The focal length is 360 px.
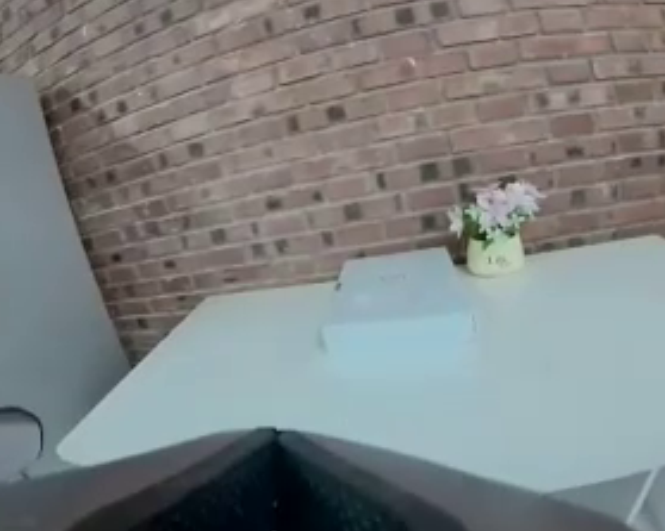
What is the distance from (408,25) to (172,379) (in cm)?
87.9

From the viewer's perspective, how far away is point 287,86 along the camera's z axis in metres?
0.768

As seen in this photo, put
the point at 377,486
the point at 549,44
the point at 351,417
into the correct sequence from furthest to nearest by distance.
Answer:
the point at 549,44
the point at 351,417
the point at 377,486

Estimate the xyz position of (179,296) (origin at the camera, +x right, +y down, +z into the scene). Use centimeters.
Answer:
(-44.7, 9.4, 99.2)

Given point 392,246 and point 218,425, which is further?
point 392,246

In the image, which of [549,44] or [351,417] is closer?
[351,417]

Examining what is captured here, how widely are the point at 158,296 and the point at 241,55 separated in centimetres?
71.8

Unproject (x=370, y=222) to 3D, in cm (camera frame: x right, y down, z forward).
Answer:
(9.2, -10.3, 86.4)

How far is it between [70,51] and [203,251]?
710mm

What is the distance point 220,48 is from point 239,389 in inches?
29.74

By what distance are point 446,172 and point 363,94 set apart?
259 mm

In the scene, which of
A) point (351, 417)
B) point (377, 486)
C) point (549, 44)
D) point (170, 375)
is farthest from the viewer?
point (549, 44)

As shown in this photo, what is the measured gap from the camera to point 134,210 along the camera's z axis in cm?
91.1

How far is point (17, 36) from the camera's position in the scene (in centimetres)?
74.2

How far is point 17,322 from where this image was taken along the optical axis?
64.1 cm

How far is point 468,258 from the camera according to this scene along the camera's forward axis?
0.797 meters

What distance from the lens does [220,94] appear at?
2.571 feet

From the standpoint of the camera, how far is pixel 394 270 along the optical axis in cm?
75.2

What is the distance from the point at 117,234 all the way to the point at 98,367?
1.322 ft

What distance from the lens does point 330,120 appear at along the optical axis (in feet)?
2.588

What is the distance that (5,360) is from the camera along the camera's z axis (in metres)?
0.592

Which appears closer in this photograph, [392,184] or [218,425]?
[218,425]

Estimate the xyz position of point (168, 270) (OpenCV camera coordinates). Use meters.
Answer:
(-0.472, 0.015, 0.964)
